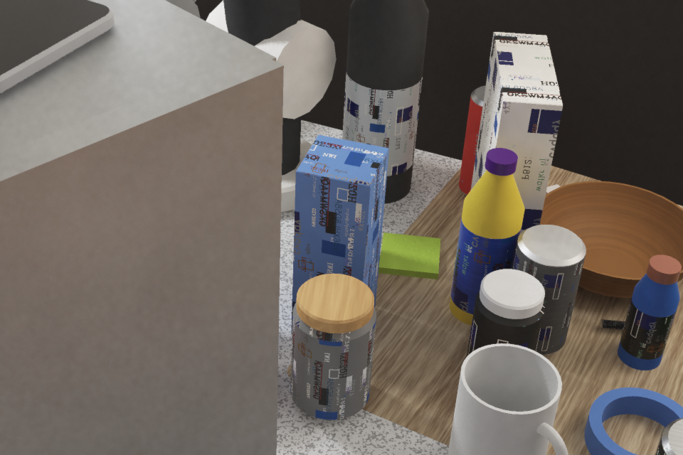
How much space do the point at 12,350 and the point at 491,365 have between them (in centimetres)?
55.3

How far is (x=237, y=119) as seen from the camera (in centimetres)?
48.7

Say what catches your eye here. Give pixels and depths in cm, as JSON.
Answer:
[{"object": "bottle", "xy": [651, 314], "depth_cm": 102.3}, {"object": "bowl", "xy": [616, 231], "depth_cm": 123.3}]

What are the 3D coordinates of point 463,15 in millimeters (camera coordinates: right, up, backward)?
(184, 320, -1600)

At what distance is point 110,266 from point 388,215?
809 millimetres

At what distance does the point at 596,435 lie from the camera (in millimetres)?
956

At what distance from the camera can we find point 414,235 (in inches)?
48.47

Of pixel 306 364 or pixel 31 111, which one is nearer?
pixel 31 111

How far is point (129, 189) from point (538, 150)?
67.0 cm

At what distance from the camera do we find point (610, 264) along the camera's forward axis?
1198mm

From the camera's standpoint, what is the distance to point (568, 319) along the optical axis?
105.6 cm

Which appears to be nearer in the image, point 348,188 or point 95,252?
point 95,252

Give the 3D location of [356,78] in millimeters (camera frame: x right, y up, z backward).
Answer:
(16, 168, -1198)

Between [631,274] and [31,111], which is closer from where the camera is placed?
[31,111]

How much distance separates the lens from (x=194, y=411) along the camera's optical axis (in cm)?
56.6

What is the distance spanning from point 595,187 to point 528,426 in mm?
451

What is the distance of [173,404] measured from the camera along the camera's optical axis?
55.0 centimetres

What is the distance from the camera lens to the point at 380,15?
114.4 cm
